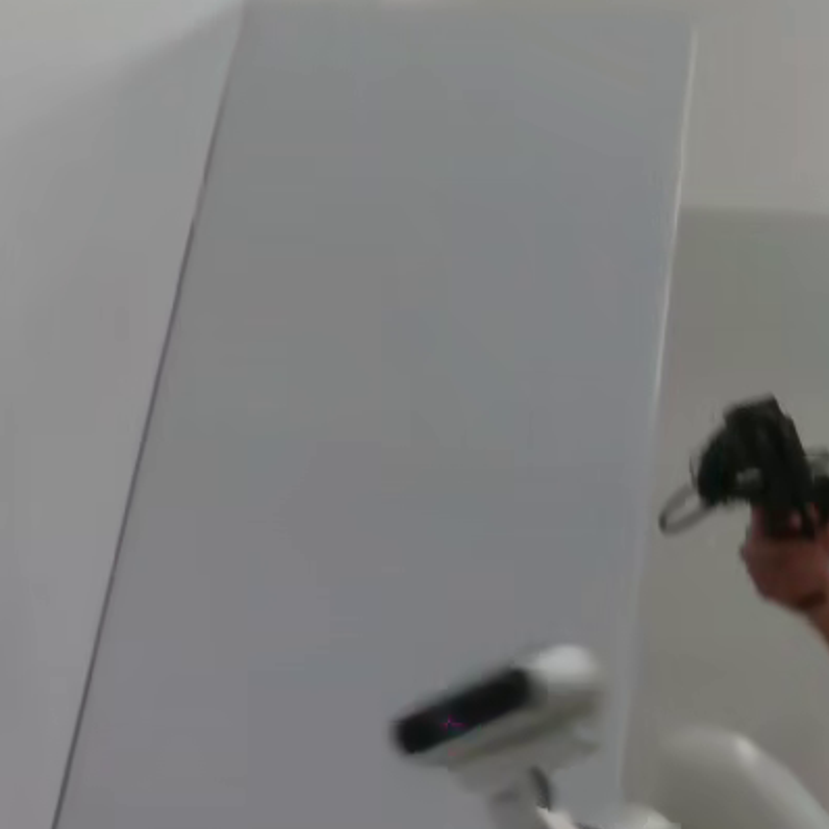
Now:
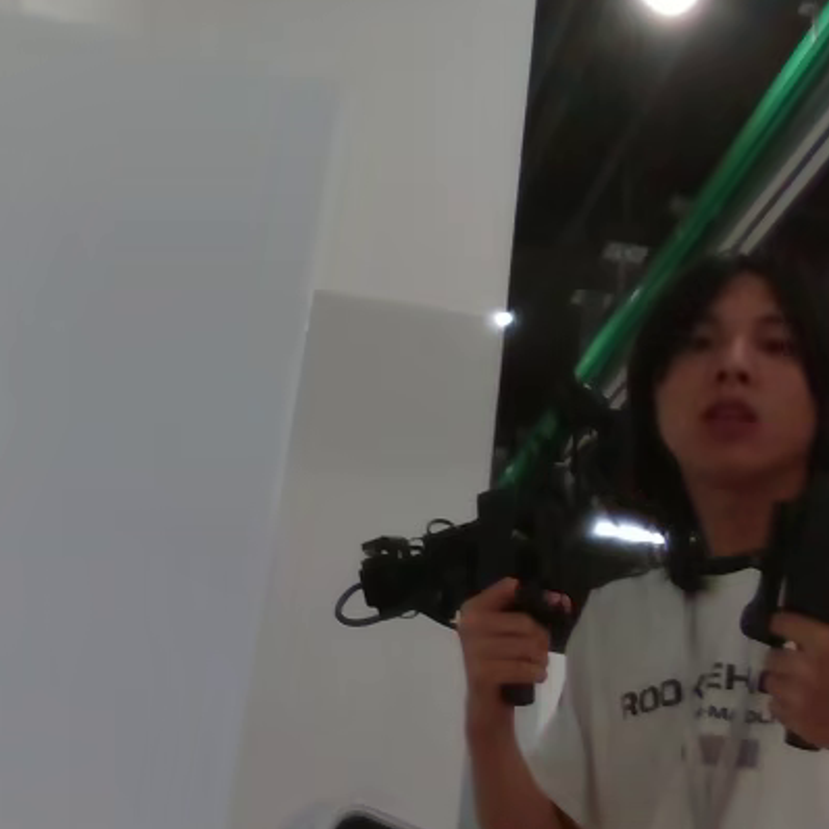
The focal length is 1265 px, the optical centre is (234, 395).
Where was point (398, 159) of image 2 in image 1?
[784, 59]
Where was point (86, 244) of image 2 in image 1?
[447, 216]
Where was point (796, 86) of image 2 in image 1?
out of view
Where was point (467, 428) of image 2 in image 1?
out of view
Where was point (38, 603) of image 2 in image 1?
[429, 548]
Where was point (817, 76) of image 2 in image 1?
out of view
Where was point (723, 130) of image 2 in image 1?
out of view
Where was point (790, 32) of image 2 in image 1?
out of view
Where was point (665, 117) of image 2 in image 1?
out of view
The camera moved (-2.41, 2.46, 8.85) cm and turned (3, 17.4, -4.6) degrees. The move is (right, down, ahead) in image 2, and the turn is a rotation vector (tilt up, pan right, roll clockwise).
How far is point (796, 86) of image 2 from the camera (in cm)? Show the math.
Same point in image 1: out of view, so can't triangulate
Depth ~ 312.2 cm
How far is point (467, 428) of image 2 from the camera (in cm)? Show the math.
Same point in image 1: out of view, so can't triangulate
Depth ~ 206.9 cm
